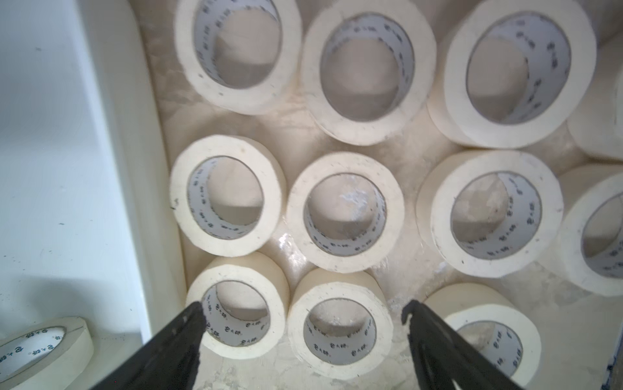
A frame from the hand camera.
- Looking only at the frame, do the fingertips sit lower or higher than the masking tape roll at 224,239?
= lower
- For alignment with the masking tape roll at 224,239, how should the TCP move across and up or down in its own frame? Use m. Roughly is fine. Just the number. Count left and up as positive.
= [+0.09, -0.06]
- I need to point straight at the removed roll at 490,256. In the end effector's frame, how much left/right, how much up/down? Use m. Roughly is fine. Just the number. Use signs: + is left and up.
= [-0.18, -0.06]
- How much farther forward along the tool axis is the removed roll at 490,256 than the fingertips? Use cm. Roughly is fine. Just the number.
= 11
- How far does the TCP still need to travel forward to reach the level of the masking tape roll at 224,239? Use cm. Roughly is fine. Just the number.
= 12
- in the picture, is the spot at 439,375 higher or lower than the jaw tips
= lower
